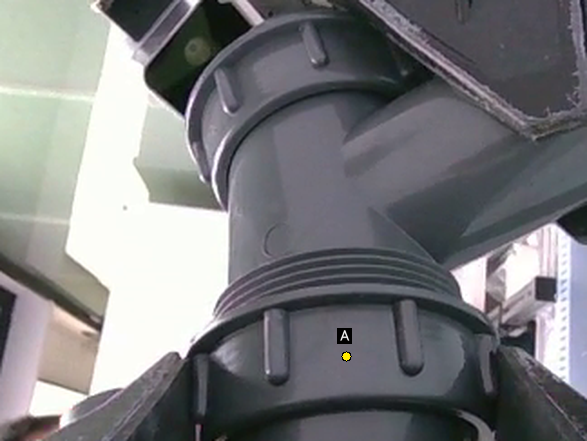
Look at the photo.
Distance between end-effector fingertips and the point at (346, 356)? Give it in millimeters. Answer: From the fingertips, the distance to the point at (346, 356) comes to 20 mm.
